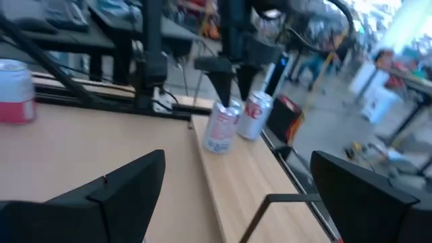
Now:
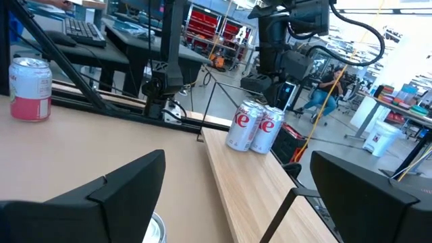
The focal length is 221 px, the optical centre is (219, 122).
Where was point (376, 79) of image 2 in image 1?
[377, 43]
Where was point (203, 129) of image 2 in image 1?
[193, 117]
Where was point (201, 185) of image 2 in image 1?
[192, 176]
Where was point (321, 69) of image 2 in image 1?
[321, 34]
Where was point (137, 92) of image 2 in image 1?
[127, 78]
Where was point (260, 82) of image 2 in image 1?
moved
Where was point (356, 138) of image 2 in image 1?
[354, 104]
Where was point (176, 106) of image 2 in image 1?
[166, 93]
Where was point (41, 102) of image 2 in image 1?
[25, 105]
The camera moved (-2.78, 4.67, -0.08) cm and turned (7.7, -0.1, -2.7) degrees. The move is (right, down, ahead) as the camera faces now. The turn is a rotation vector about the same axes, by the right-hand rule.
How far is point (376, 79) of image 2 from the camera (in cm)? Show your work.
Match in image 1: (377, 43)
Lens distortion: small
Without the rotation = (377, 43) rotated by (-7.7, 0.1, 2.7) degrees = (375, 82)
Shift in y = 82 − 79 = 3 px, too small to triangulate
Depth by eye ≈ 424.9 cm
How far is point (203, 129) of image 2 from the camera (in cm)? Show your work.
Match in image 1: (193, 117)
Lens distortion: small
Without the rotation = (193, 117) rotated by (-7.7, 0.1, 2.7) degrees = (193, 146)
Shift in y = 146 − 129 = 17 px
Pixels from centre = 146 − 122 = 24 px
Depth = (focal length × move down − pixels from centre × move ahead) / shift = (221 × 4.67 − 24 × (-0.08)) / 17 = (1032.07 − (-1.92)) / 17 = 1033.99 / 17 = 60.8 cm
